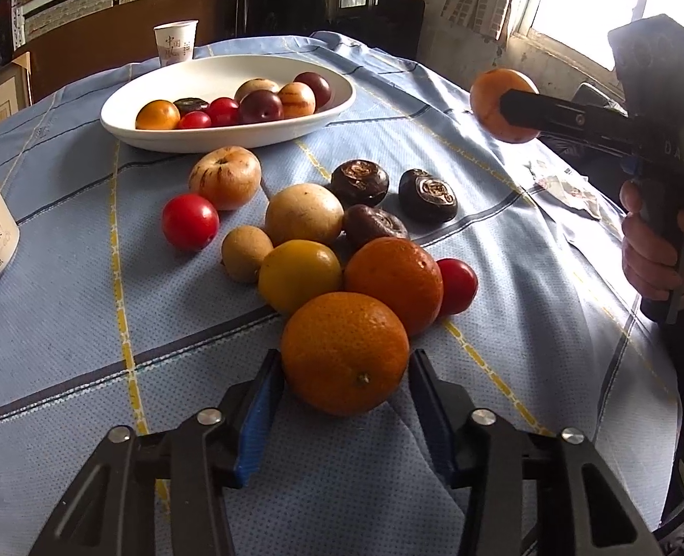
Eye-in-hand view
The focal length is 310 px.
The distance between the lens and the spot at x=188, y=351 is 12.8 cm.
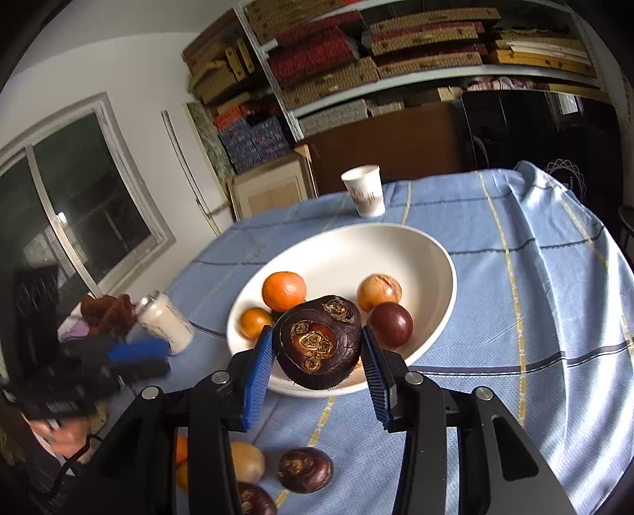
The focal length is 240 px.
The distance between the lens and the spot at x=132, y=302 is 105.9 cm.
